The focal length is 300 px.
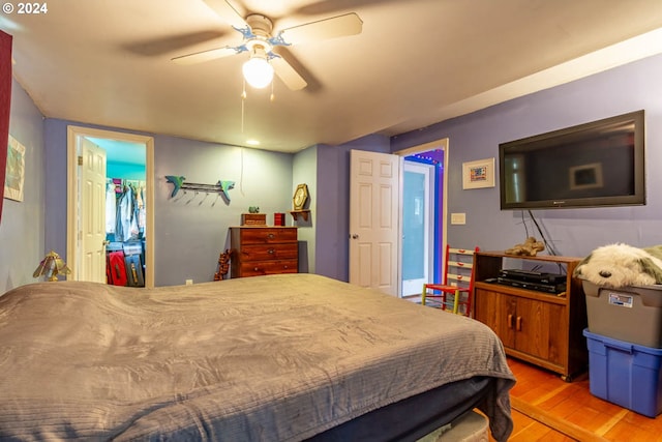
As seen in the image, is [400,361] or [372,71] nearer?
[400,361]

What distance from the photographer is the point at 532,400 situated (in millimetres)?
1906

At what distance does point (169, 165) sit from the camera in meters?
3.52

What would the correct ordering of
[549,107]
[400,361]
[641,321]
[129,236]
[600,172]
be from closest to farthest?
[400,361] < [641,321] < [600,172] < [549,107] < [129,236]

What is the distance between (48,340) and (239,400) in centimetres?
65

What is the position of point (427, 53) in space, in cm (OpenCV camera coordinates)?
(59, -102, 182)

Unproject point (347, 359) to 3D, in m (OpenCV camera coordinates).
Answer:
(0.05, 0.43, 0.92)

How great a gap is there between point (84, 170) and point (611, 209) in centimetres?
488

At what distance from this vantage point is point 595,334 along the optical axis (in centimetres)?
195

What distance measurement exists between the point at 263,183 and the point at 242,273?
51.0 inches

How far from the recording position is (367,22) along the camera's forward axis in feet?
5.05

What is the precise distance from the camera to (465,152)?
11.2 feet

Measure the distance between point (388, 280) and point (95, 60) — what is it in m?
3.73

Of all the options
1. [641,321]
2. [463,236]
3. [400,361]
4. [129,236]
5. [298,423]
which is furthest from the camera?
[129,236]

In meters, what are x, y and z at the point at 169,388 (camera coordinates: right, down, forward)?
(-0.41, 0.42, 0.76)

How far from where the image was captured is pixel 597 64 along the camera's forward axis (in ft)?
7.59

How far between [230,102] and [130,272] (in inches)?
149

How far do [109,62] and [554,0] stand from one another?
2517mm

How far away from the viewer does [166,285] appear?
349cm

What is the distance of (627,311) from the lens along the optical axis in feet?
5.94

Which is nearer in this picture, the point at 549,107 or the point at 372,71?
the point at 372,71

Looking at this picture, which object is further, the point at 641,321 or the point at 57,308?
the point at 641,321

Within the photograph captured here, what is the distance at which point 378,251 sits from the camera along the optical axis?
163 inches
